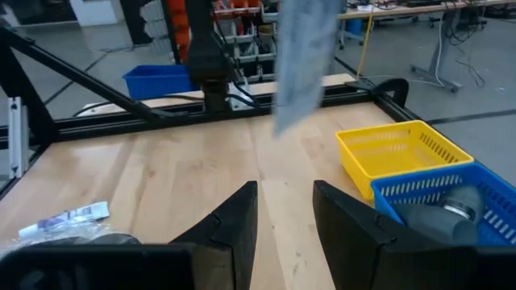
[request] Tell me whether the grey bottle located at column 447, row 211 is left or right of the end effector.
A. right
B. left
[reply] A
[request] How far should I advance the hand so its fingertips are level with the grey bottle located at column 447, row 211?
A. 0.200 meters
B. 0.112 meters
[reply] B
